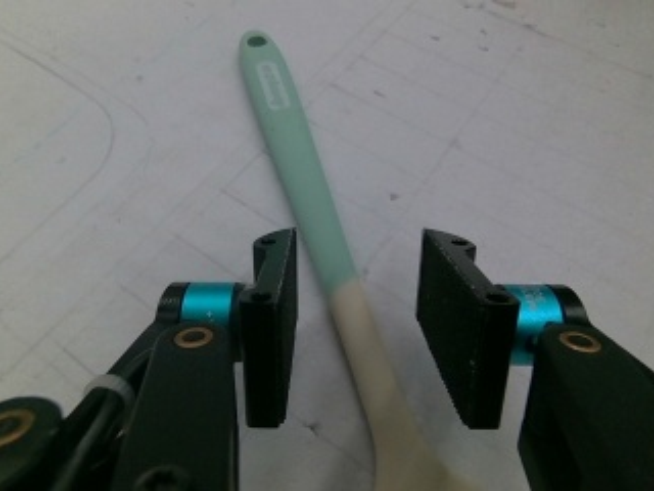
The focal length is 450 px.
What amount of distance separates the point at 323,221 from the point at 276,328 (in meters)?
0.058

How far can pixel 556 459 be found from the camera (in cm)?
6.2

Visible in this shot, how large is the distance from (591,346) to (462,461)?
0.047 metres

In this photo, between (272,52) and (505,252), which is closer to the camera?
(505,252)

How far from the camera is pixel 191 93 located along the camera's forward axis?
0.152m

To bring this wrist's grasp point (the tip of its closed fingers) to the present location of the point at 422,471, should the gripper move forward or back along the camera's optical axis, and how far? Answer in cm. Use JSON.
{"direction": "back", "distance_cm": 1.7}

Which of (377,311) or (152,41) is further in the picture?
(152,41)

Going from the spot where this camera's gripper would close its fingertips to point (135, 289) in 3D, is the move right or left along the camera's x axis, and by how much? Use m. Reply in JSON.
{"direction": "left", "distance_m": 0.057}

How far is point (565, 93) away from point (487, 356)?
0.135 metres

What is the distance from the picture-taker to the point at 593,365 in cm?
6.2

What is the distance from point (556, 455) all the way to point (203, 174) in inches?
4.42

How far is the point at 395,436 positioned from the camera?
9.9 centimetres

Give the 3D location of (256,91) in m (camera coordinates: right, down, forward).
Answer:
(-0.024, -0.052, 0.150)

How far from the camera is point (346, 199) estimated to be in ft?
0.436

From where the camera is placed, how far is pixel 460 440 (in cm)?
10.1

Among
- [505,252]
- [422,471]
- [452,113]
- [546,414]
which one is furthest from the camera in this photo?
[452,113]

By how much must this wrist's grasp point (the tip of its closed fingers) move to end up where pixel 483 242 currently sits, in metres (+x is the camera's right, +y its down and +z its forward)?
(0.038, -0.008, 0.015)

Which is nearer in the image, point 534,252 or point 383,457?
point 383,457

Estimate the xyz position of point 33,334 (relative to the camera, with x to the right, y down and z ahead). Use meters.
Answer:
(-0.072, 0.022, 0.106)

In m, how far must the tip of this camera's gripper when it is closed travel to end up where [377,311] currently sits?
0.012

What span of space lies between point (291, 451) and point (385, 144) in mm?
96

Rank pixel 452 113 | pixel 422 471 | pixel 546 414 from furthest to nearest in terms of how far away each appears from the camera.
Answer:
pixel 452 113, pixel 422 471, pixel 546 414

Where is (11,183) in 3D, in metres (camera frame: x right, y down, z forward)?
(-0.093, -0.018, 0.128)

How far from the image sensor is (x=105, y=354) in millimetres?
105

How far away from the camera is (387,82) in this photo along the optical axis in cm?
16.1

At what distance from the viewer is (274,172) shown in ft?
0.447

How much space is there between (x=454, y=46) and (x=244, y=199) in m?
0.108
